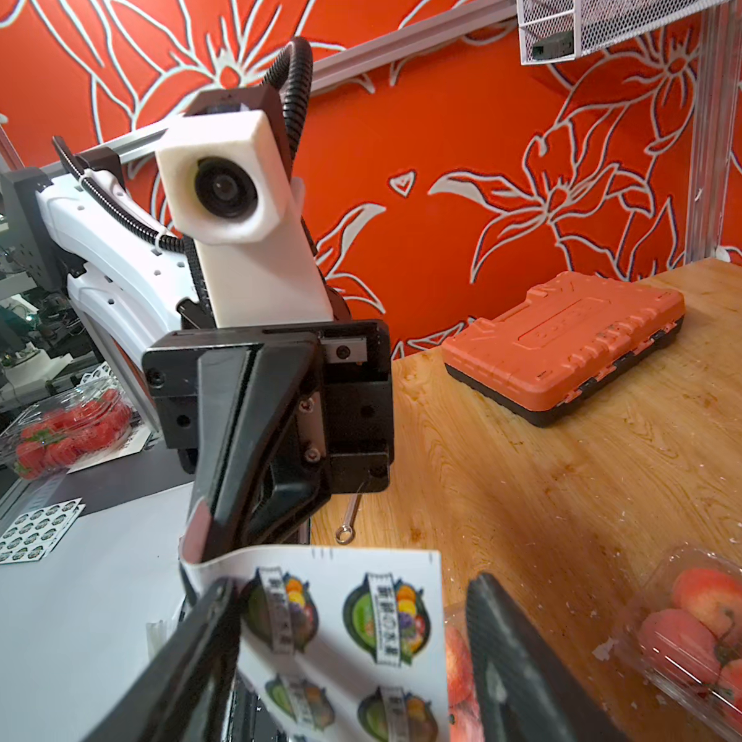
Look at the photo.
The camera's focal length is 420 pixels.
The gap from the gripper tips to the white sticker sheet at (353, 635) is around 1.0 centimetres.
